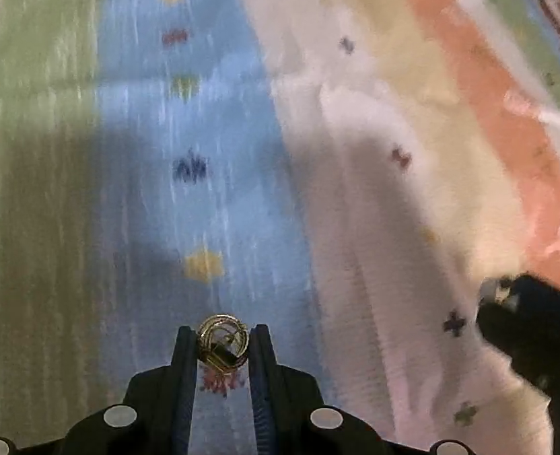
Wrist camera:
* **the surface at <417, 293> depth value:** 23.5 cm
* **line length the surface at <192, 240> to the surface at <31, 104>:** 13.6 cm
* **proximity winner the surface at <103, 324> vs the surface at <508, 96>:** the surface at <103, 324>
